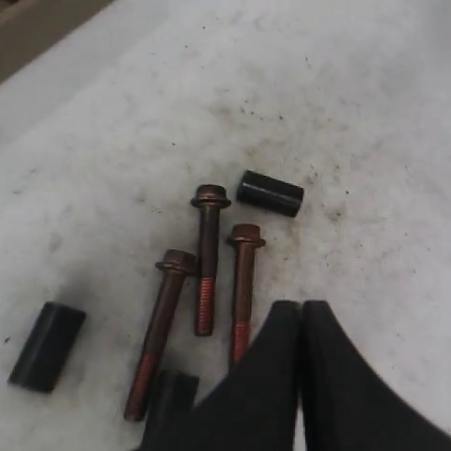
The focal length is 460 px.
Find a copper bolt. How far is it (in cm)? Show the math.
Location: (209, 199)
Endpoints: (210, 185), (210, 334)
Size in the image = 334 - 185 = 149 px
Real size ~ 7.4 cm
Distance from the camera = focal length * real size / size in the image = 460 * 7.4 / 149 = 22.8 cm
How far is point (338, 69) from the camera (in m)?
0.307
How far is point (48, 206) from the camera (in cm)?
22.6
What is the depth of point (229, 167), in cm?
26.0
